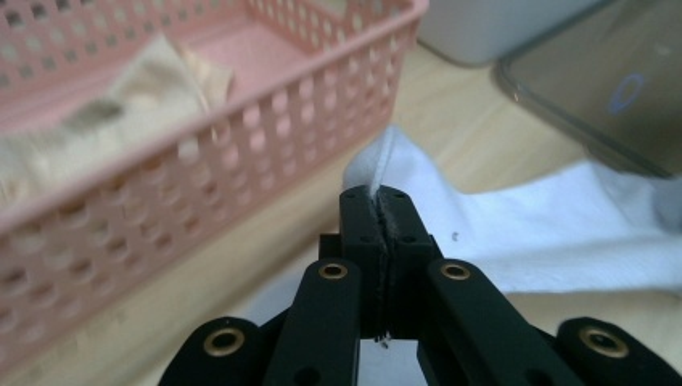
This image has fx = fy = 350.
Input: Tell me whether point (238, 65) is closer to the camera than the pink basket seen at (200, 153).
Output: no
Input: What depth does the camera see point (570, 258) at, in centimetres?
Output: 15.2 cm
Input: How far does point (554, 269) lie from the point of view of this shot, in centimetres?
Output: 14.4 cm
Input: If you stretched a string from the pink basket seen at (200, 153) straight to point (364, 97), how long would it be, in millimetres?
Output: 99 mm
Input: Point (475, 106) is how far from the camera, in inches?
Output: 10.2 in
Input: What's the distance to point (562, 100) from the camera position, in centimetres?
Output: 26.3 cm
